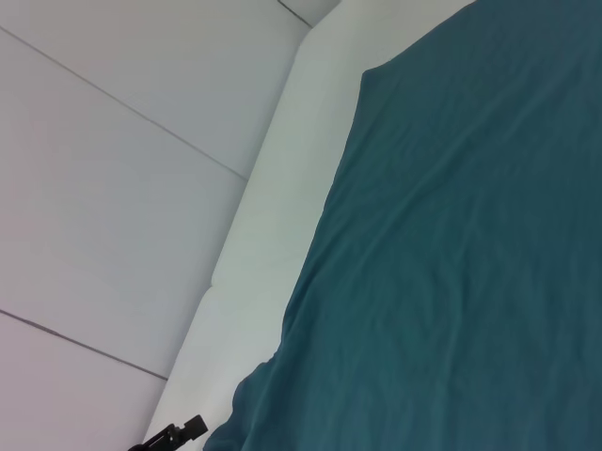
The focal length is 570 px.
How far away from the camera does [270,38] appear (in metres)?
1.113

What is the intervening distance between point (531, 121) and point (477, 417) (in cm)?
24.5

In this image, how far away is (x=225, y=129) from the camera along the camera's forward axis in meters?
1.034

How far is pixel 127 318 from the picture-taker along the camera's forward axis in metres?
0.872

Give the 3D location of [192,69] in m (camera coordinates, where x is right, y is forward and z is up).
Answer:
(-0.203, 1.016, 0.283)

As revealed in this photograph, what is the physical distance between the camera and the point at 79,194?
874 millimetres

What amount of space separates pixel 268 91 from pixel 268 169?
8.12 inches

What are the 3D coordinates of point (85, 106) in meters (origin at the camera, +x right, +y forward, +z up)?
(-0.349, 0.904, 0.192)

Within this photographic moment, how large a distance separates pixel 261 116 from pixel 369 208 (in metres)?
0.521

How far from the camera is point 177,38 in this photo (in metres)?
1.006

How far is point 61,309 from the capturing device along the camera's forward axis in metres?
0.825

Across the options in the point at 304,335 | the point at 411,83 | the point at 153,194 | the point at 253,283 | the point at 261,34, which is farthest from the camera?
the point at 261,34

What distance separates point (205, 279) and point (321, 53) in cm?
45.3

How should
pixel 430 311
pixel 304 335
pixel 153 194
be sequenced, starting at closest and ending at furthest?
pixel 430 311 < pixel 304 335 < pixel 153 194

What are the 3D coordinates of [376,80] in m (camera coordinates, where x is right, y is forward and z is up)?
(0.094, 0.764, 0.198)

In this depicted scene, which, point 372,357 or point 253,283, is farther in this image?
point 253,283

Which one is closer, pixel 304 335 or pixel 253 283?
pixel 304 335

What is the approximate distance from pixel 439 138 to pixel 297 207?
26.8 cm

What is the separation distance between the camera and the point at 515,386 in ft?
1.191

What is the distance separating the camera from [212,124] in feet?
3.348

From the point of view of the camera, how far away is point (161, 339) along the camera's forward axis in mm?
895

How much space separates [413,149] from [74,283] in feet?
1.758

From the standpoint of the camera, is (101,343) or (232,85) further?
(232,85)
